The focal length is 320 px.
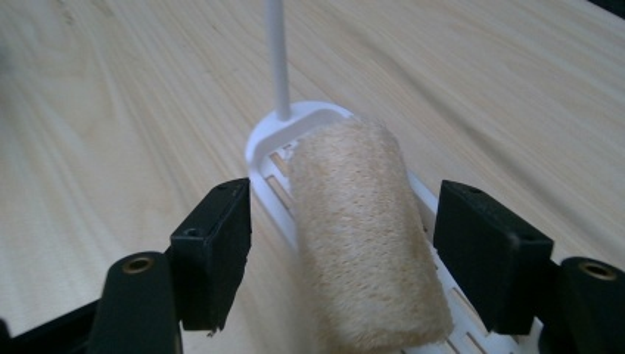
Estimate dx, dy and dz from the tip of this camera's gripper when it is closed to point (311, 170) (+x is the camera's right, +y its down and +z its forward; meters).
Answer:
(-0.009, -0.009, 0.007)

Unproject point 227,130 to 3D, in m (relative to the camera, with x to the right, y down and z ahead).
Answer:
(-0.049, -0.027, 0.186)

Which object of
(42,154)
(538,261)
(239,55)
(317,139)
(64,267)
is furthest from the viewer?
(239,55)

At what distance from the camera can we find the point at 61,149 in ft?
0.585

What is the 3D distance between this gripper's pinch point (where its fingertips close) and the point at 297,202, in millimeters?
18

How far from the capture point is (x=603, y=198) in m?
0.166

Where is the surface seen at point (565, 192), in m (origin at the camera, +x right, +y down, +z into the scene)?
(0.134, 0.008, 0.168)

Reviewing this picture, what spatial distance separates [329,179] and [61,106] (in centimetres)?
18.3

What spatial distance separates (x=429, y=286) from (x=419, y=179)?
0.086 meters

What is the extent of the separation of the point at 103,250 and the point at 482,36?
271 mm

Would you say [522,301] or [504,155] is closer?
[522,301]

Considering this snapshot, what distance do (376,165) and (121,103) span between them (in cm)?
16.6

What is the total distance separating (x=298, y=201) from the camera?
0.122 m

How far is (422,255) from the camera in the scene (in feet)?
0.312

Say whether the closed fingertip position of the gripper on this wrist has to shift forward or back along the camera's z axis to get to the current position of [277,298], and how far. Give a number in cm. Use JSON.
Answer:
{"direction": "forward", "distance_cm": 2.9}

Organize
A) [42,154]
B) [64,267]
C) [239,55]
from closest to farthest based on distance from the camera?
[64,267] → [42,154] → [239,55]

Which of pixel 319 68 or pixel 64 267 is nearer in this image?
pixel 64 267

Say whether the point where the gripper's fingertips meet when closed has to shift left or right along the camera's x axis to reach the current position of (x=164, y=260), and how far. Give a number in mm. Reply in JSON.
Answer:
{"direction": "left", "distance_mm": 38}

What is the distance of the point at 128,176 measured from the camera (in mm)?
170

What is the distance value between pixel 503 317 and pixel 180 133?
0.570ft

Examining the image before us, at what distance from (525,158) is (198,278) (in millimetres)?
184

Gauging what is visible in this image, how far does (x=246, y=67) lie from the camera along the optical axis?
0.694 ft

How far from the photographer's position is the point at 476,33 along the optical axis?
0.754ft

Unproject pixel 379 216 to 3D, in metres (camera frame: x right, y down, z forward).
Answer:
(0.022, 0.013, 0.105)

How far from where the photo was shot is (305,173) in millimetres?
121

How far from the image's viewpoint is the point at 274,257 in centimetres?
15.0
